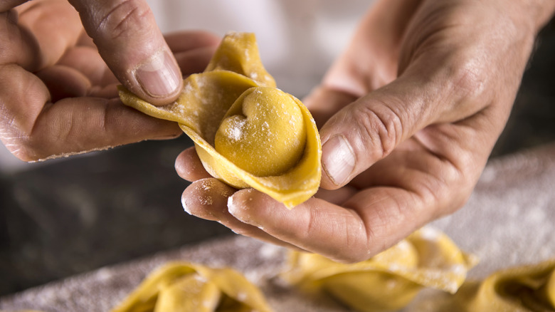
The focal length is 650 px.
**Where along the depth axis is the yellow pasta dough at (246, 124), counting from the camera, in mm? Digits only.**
249

